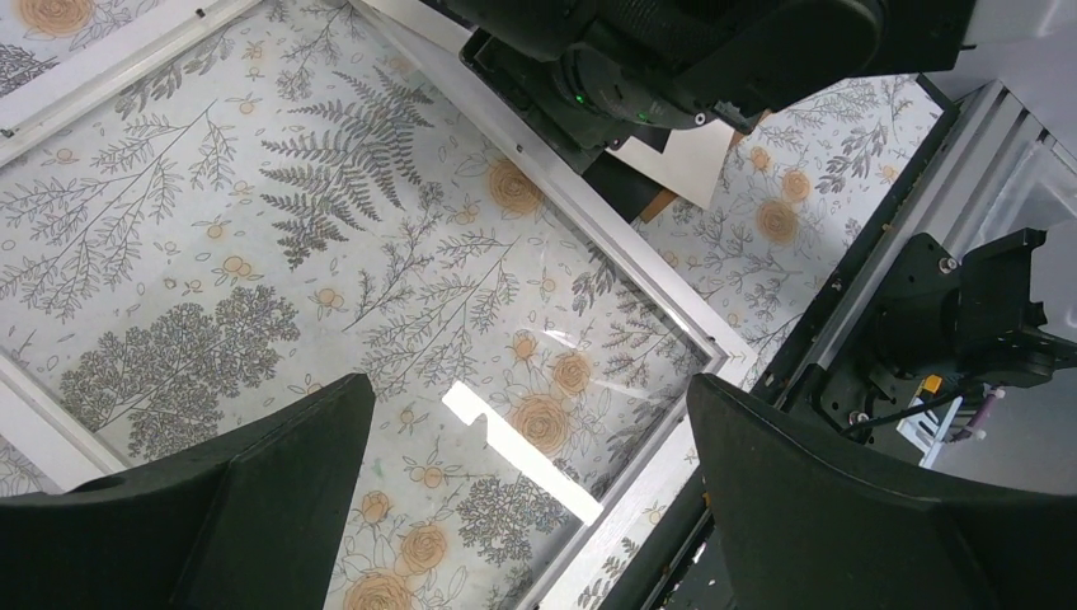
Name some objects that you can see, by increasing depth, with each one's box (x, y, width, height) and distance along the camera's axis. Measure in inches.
1. white picture frame: [0, 0, 260, 168], 12.2 in
2. white picture frame: [353, 0, 404, 610], 14.2 in

